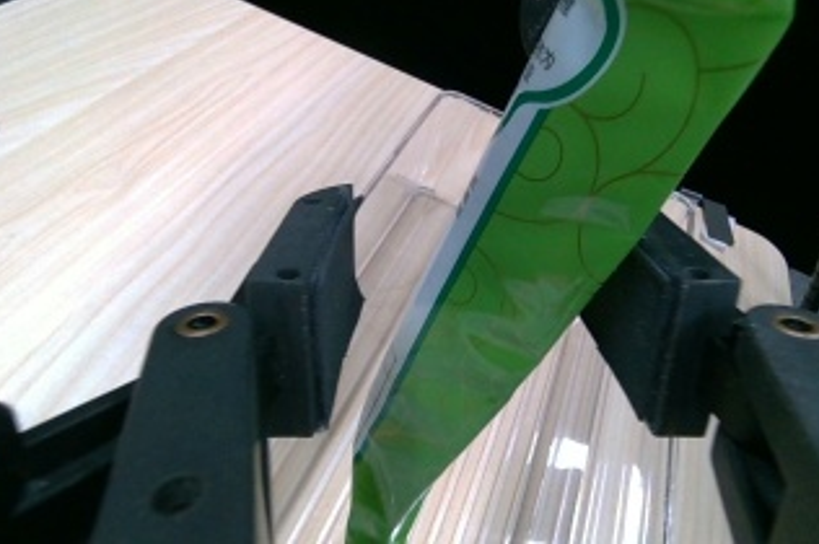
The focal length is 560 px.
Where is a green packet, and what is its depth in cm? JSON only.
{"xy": [672, 19], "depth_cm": 5.5}
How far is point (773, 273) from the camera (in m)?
0.42
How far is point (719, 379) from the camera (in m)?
0.08
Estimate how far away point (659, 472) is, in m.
0.28
